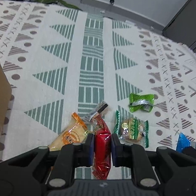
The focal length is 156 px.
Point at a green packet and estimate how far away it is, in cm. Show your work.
Location: (141, 103)
Edge pixels: (129, 102), (153, 103)
Apparent span = √((153 - 129)² + (103 - 102)²) = 24 px
Physical span ≈ 5.5 cm
Distance = focal length × physical span / apparent span = 156 × 5.5 / 24 = 35.8 cm
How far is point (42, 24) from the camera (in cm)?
36.3
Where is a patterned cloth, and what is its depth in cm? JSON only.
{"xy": [83, 48], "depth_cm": 37.3}
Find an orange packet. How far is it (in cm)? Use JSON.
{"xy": [71, 135], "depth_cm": 24.6}
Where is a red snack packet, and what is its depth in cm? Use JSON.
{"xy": [102, 148], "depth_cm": 12.8}
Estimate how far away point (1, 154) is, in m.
0.205
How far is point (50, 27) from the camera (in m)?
0.368
